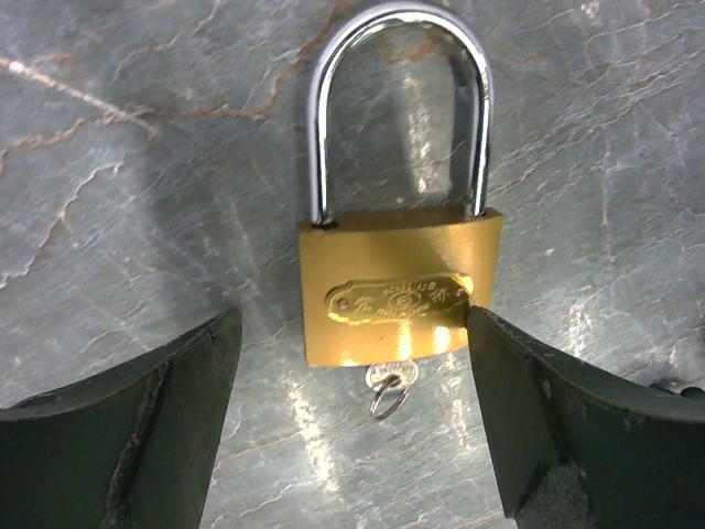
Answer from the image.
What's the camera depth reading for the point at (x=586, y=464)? about 72 millimeters
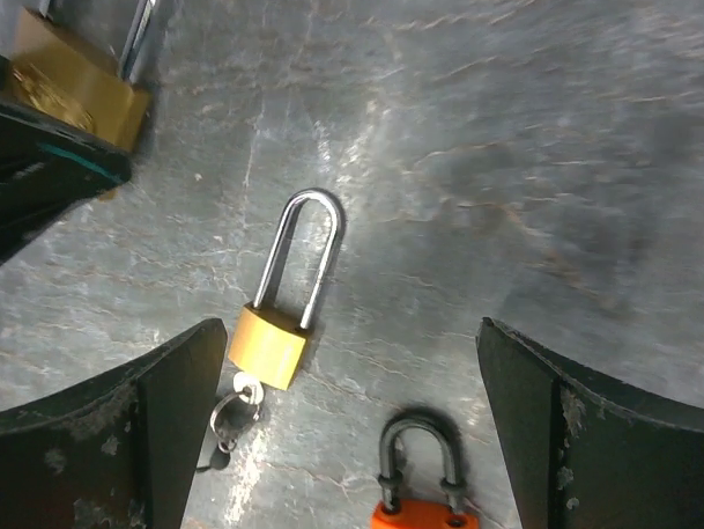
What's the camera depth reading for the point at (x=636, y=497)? about 67 millimeters
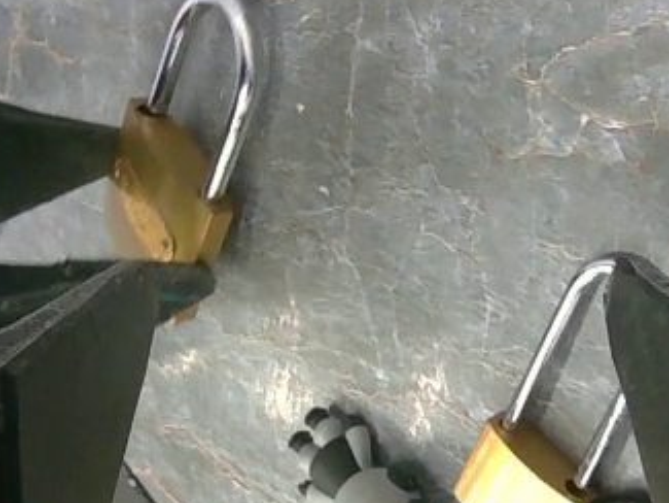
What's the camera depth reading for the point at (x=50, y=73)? about 391 millimeters
